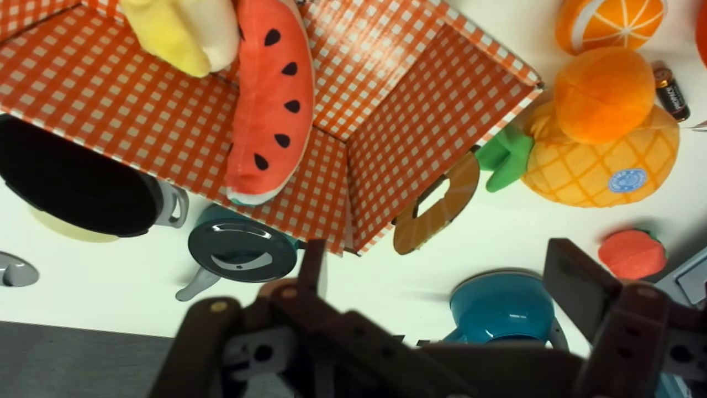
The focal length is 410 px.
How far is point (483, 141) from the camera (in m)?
0.230
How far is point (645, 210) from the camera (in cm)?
40.5
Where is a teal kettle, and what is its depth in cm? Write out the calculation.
Pixel: (506, 307)
Edges: (449, 302), (554, 310)
Size in pixels = sqrt((554 - 449)^2 + (310 - 302)^2) = 105 px
True size ≈ 12.2 cm
Depth = focal length * true size / size in pixels = 410 * 12.2 / 105 = 47.6 cm
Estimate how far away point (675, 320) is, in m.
0.110
